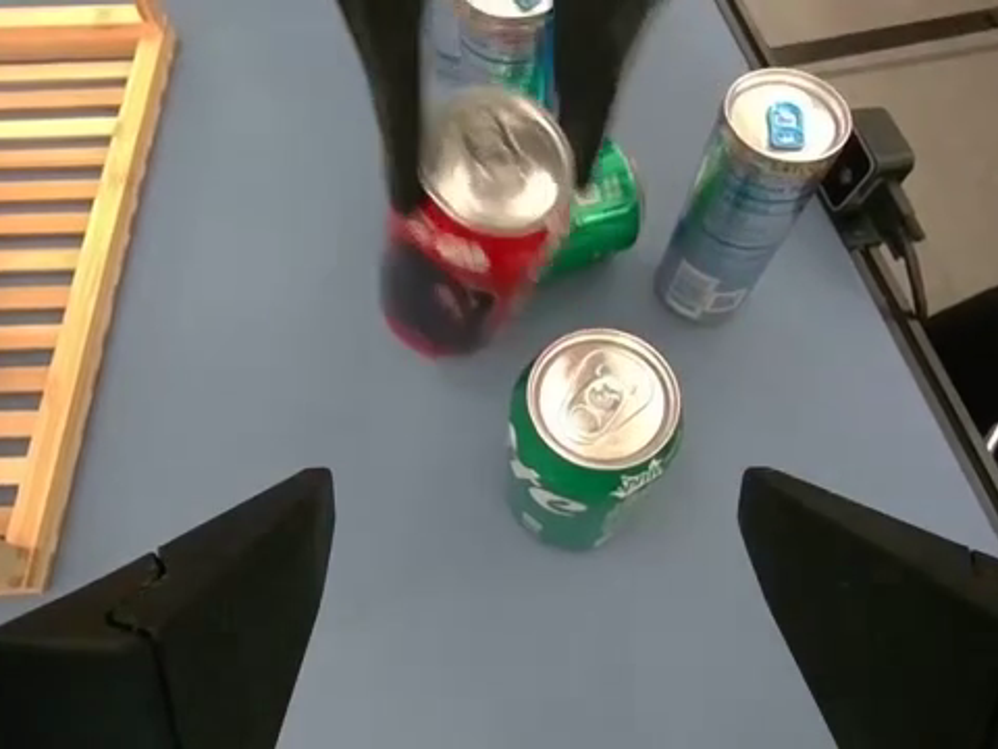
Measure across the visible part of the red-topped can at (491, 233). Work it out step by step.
Physical size ≈ 4.6 cm
Opposite edges: (423, 205), (548, 256)
Size in pixels = √((548 - 423)² + (256 - 205)²) = 135 px
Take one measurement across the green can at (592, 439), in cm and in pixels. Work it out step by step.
Physical size ≈ 6.2 cm
Opposite edges: (509, 437), (677, 442)
Size in pixels = √((677 - 509)² + (442 - 437)²) = 168 px
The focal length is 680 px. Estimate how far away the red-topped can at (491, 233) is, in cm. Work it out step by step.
Distance = focal length × physical size / size in pixels = 680 × 4.6 / 135 = 23.2 cm
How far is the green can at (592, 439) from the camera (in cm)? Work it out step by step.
Distance = focal length × physical size / size in pixels = 680 × 6.2 / 168 = 25.1 cm
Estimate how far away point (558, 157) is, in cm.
21.9
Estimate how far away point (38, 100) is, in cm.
46.0
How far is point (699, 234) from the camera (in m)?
0.33
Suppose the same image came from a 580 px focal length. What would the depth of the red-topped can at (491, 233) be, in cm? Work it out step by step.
Distance = focal length × physical size / size in pixels = 580 × 4.6 / 135 = 19.8 cm
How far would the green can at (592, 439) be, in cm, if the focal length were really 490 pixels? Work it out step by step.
Distance = focal length × physical size / size in pixels = 490 × 6.2 / 168 = 18.1 cm
